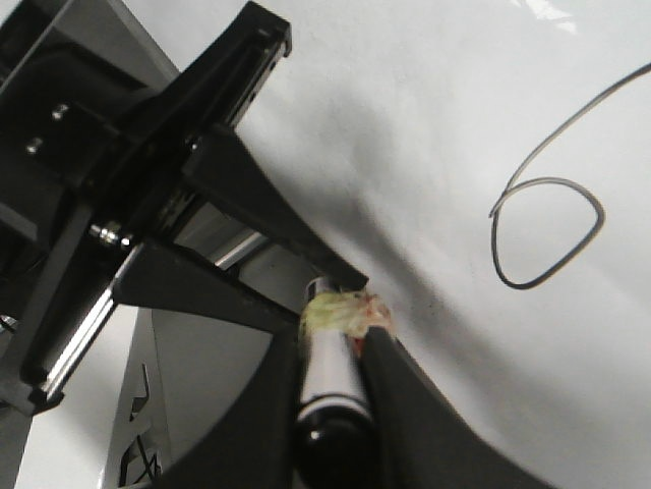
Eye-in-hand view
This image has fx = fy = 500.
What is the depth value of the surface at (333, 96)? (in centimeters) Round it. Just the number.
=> 31
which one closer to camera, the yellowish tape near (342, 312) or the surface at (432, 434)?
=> surface at (432, 434)
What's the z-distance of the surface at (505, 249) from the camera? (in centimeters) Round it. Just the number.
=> 22
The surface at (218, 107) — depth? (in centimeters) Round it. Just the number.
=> 18
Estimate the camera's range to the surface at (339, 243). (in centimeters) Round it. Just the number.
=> 32
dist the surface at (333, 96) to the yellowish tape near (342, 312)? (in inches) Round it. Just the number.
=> 8
